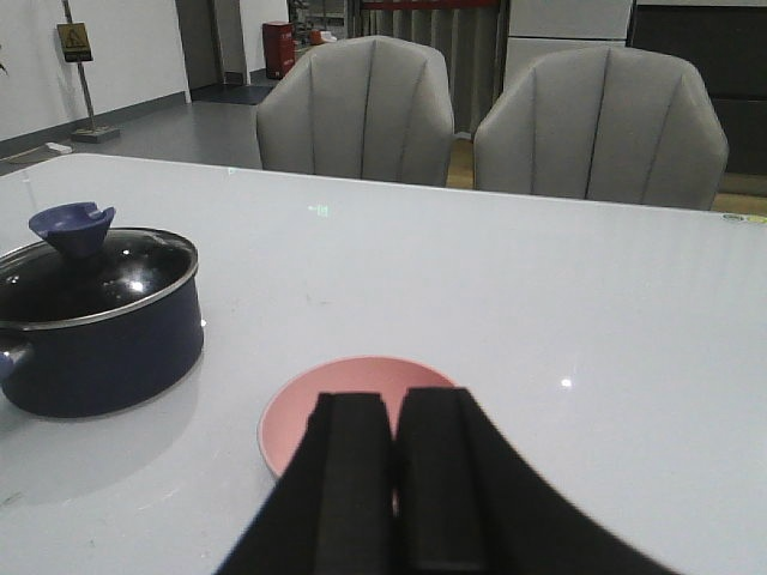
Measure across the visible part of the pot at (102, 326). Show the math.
Physical span ≈ 15.6 cm
Opposite edges: (101, 211), (101, 413)
Apparent span = 413 − 211 = 202 px
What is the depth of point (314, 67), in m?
1.411
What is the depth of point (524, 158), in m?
1.258
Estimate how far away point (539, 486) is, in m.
0.081
